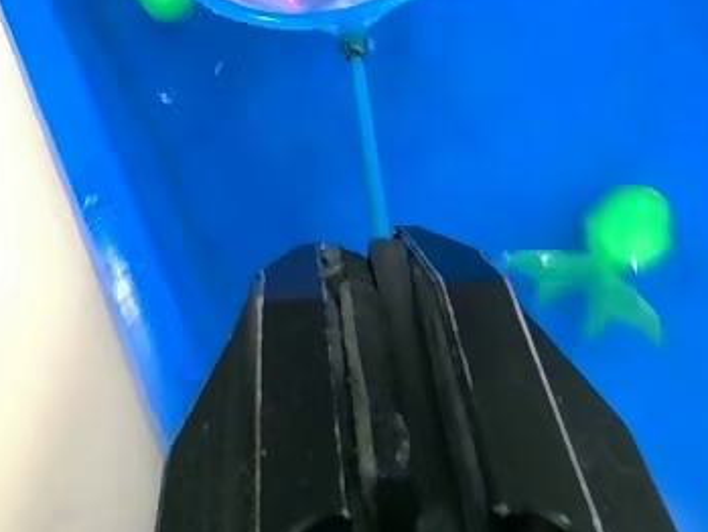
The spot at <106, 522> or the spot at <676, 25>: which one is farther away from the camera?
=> the spot at <676, 25>
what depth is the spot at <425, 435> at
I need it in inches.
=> 2.6 in
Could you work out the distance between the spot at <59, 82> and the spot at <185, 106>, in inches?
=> 2.2 in
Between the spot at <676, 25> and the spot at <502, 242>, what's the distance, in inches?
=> 3.4 in
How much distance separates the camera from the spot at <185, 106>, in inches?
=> 8.7 in
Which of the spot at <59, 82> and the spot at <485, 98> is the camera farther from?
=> the spot at <485, 98>
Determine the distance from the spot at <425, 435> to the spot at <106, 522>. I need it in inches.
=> 5.8 in
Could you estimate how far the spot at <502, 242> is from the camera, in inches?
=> 7.7 in
